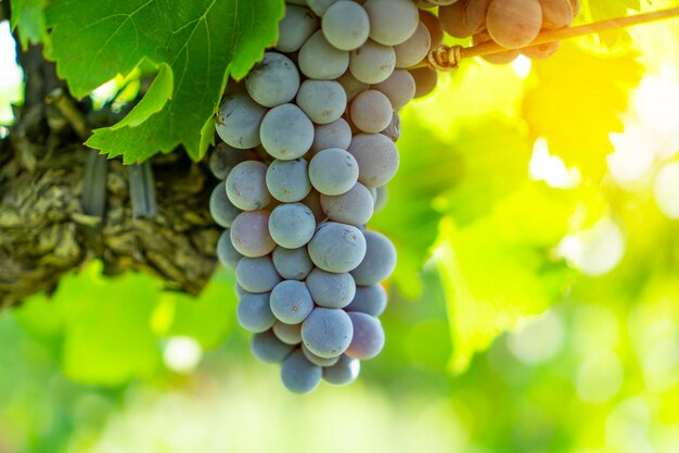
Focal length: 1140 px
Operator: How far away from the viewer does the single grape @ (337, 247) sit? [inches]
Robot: 13 inches.
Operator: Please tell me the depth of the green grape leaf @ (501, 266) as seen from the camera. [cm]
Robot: 50 centimeters.
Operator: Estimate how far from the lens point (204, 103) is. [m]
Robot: 0.35 meters.
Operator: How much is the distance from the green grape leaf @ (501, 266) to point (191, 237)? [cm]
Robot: 15 centimeters.
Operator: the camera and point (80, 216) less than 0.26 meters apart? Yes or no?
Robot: No.
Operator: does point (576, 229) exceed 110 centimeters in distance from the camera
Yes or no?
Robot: No.
